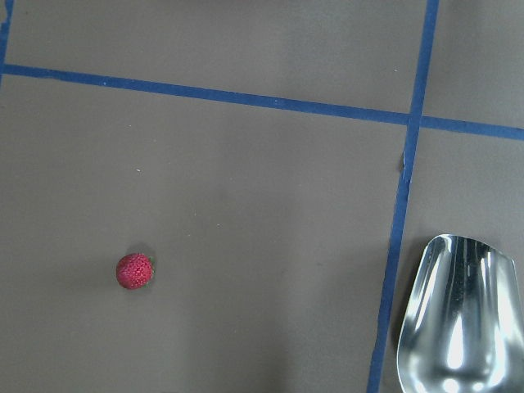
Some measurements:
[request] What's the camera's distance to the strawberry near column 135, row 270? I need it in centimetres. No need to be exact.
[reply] Maybe 33 cm.
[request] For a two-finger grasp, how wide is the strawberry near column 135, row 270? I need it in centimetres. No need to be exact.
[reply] The strawberry near column 135, row 270: about 3 cm.
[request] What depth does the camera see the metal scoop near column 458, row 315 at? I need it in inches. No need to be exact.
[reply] 12 in or so.
